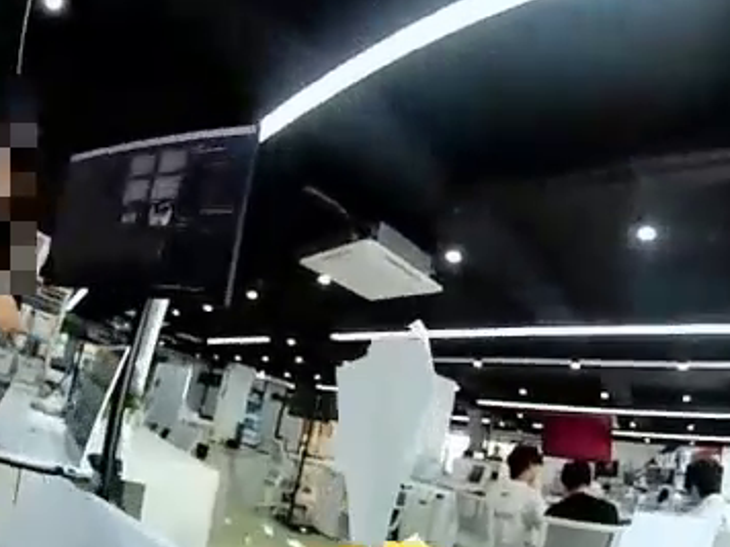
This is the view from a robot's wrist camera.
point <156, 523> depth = 1.62 meters
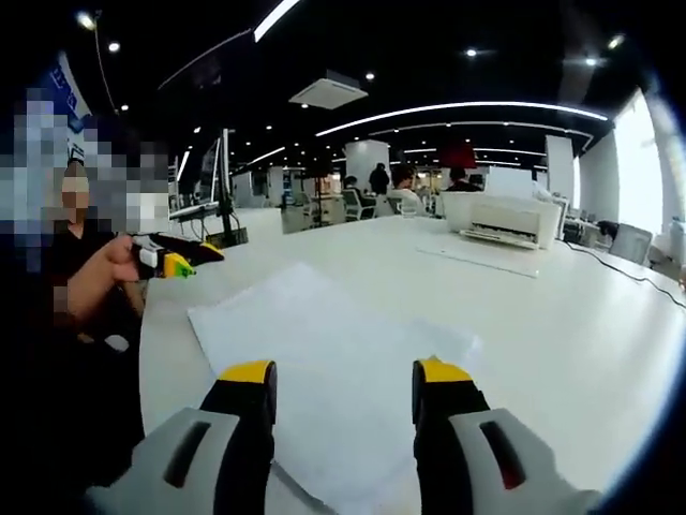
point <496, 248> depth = 0.51 meters
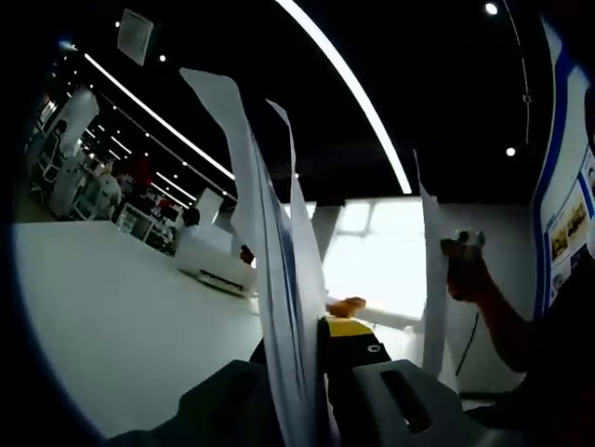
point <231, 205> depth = 5.87 meters
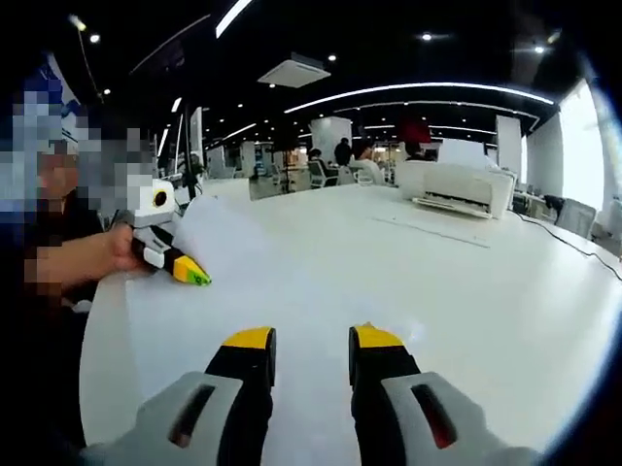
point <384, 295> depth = 0.19 meters
